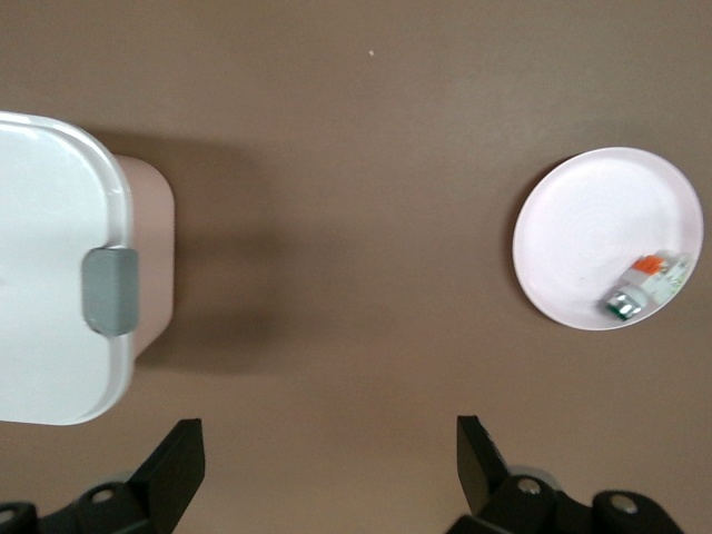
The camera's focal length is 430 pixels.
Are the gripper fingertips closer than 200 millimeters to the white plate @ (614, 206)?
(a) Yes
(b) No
(b) No
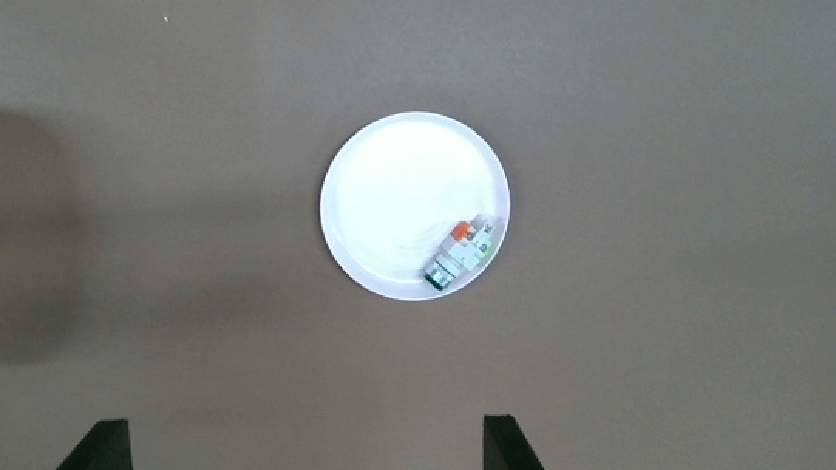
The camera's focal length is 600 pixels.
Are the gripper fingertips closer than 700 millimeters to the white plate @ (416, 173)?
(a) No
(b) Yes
(b) Yes
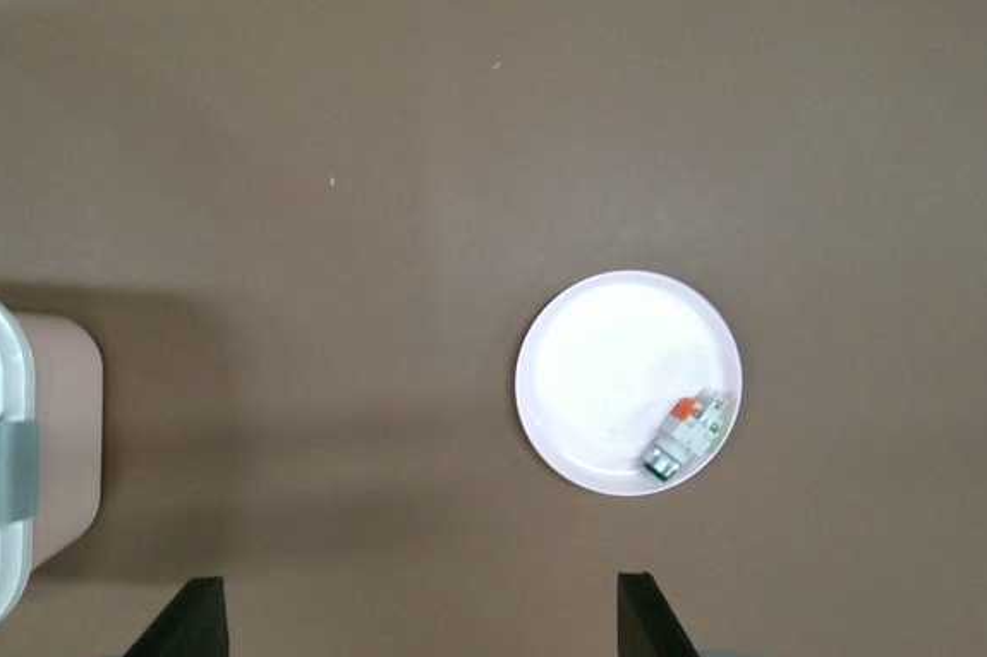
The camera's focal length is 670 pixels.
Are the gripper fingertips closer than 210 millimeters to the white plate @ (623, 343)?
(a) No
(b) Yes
(a) No
